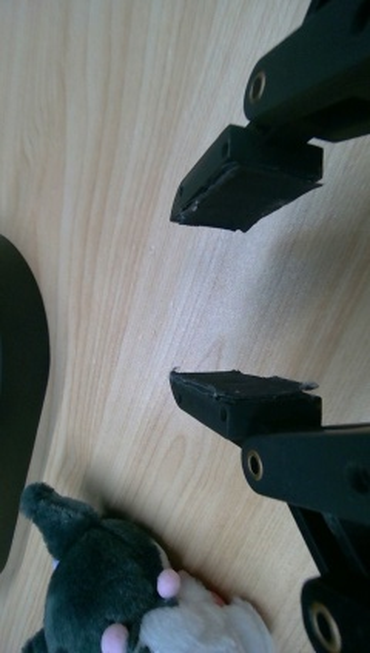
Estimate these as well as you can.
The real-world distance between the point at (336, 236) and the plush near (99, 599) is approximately 17 cm.
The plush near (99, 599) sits 14 cm from the camera.
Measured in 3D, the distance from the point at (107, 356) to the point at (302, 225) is 11 cm.
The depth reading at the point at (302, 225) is 12 cm.
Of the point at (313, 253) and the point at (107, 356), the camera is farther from the point at (107, 356).
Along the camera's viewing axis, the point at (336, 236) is 11 cm out.
